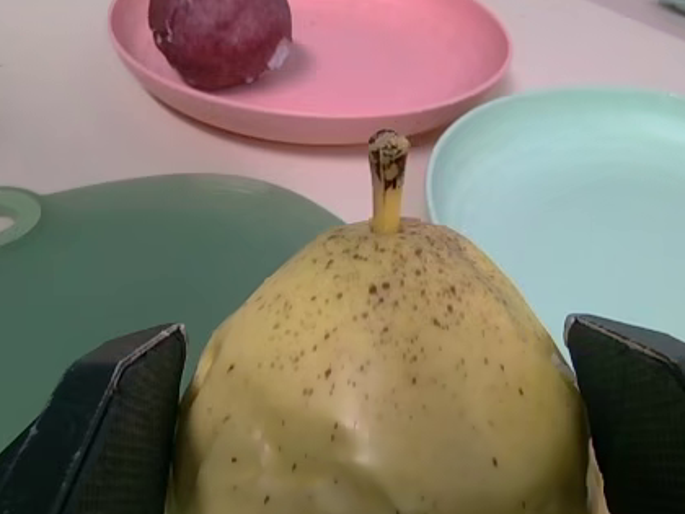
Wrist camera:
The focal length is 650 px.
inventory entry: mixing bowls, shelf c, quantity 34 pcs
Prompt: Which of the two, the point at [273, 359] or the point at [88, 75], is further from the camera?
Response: point at [88, 75]

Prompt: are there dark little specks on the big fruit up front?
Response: yes, it has lots of small dark specks on its skin.

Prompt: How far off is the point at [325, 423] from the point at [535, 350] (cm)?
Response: 3.1

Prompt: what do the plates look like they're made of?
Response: probably plastic

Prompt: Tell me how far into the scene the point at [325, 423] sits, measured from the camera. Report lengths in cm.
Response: 7.3

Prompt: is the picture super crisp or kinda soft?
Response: it's kinda soft, with fine detail looking a bit smeared.

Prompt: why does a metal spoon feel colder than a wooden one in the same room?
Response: metal conducts heat away from your hand faster than wood does.

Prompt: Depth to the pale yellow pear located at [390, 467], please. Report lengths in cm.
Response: 7.0

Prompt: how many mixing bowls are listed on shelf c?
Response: there are 34 pcs listed.

